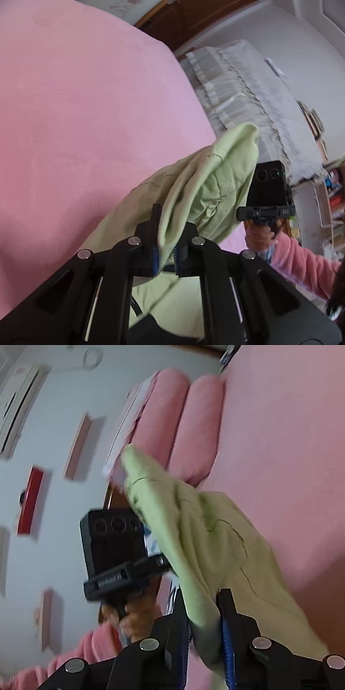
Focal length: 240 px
Can you tell how far the spot at x=106, y=364 is from the camera? Roughly is fine.
Maybe 2.0 m.

From the camera's point of view, which is nearer: the spot at x=170, y=379 or the spot at x=100, y=400?
The spot at x=170, y=379 is nearer.

Which object has the greater depth, the spot at x=203, y=454 or the spot at x=40, y=505?
The spot at x=40, y=505 is the farther one.

How far does the camera sit from the spot at x=130, y=380? Roughly is fine.
It's 2.0 m away.

Tell me the distance from the camera to the spot at x=198, y=409. Roughly is fine.
The depth is 1.2 m.

